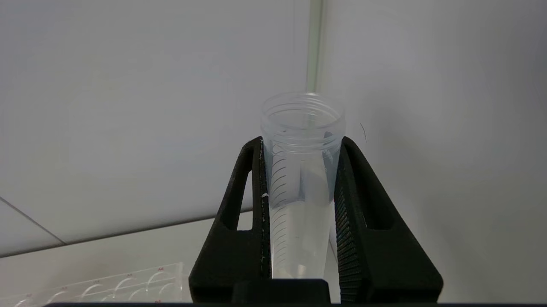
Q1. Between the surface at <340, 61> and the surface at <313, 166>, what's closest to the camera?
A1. Going with the surface at <313, 166>.

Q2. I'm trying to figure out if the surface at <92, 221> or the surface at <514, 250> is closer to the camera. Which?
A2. The surface at <514, 250>, I think.

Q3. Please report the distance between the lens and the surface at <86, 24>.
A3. 22.9 centimetres from the camera.

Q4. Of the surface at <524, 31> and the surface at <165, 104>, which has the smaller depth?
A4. the surface at <524, 31>

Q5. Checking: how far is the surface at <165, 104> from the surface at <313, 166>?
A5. The distance is about 21.4 centimetres.

